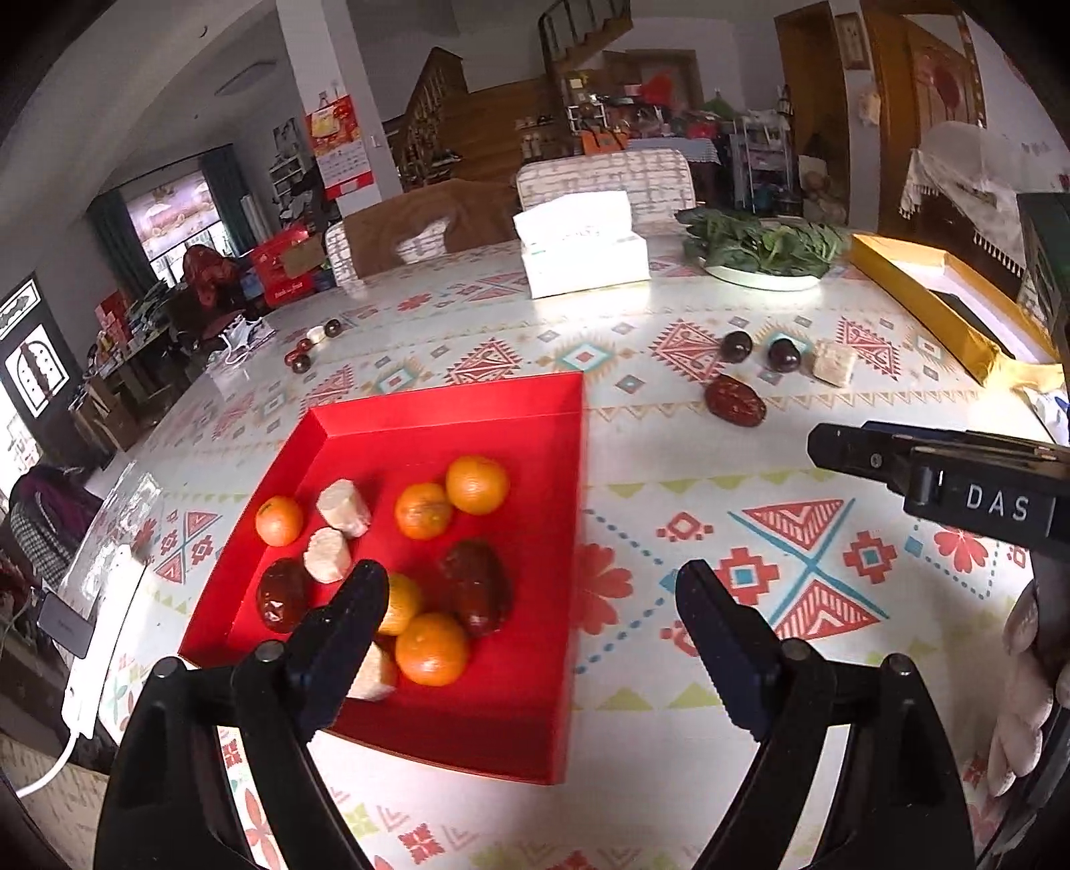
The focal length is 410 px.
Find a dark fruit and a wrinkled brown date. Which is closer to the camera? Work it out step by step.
Dark fruit: pixel (786, 357), depth ≈ 26.7 cm
Wrinkled brown date: pixel (481, 596), depth ≈ 17.9 cm
Depths: 17.9 < 26.7
Answer: wrinkled brown date
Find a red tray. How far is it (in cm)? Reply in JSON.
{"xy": [499, 720], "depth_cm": 15.4}
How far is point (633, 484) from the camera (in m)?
0.24
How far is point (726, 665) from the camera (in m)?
0.07
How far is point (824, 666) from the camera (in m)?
0.06
